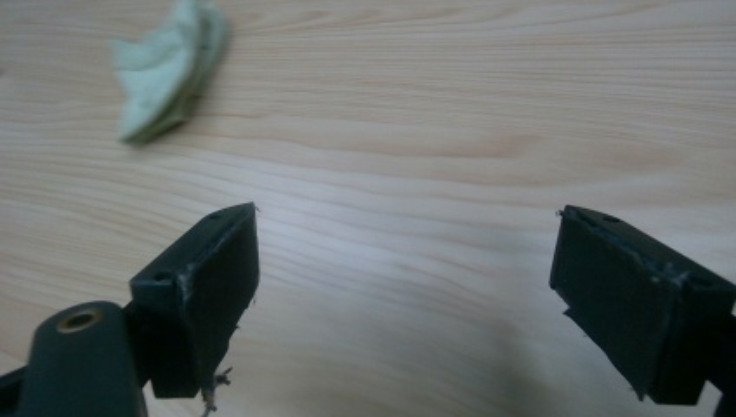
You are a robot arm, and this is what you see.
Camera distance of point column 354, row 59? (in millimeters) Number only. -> 215
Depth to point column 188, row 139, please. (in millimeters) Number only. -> 204
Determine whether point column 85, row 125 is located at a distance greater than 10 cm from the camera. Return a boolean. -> True
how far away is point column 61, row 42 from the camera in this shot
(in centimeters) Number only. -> 30.1
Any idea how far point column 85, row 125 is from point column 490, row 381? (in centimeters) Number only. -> 26.3
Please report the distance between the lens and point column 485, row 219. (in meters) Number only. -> 0.147
